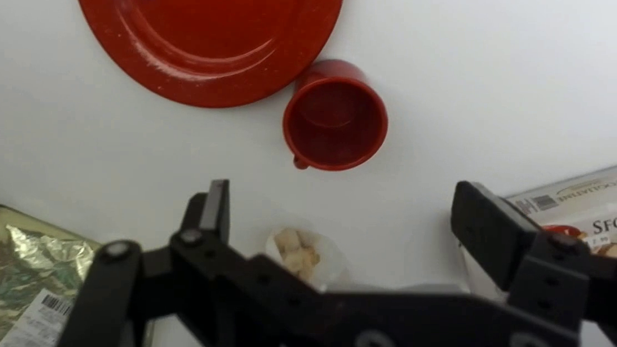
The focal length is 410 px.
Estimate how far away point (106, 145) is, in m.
0.501
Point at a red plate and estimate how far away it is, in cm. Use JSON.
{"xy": [213, 41], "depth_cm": 42.3}
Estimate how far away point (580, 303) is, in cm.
8.6
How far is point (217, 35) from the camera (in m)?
0.419
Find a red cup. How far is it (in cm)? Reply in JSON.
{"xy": [334, 124], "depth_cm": 44.7}
